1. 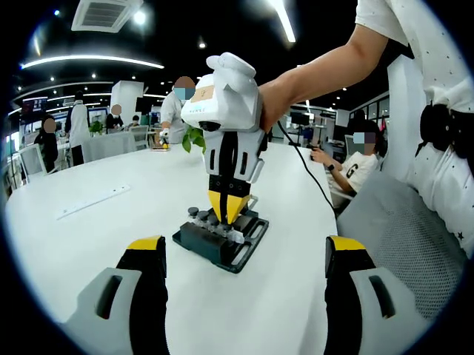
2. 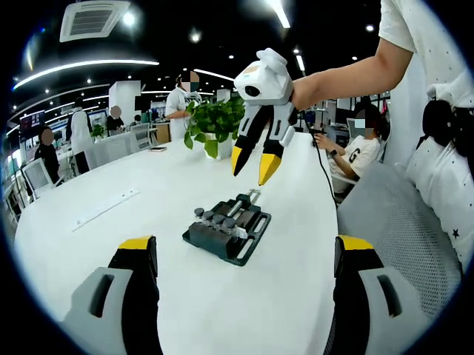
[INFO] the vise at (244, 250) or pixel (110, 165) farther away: Pixel (110, 165).
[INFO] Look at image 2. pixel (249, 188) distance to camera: 19.0 inches.
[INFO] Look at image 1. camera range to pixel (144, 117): 120.9 inches.
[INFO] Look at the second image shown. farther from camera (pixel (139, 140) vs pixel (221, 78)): Pixel (221, 78).
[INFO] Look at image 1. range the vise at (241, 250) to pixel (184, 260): 3.8 inches.
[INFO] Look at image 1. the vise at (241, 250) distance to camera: 9.6 inches.
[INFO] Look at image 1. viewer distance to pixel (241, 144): 7.4 inches.
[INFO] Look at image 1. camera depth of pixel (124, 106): 151.3 inches.
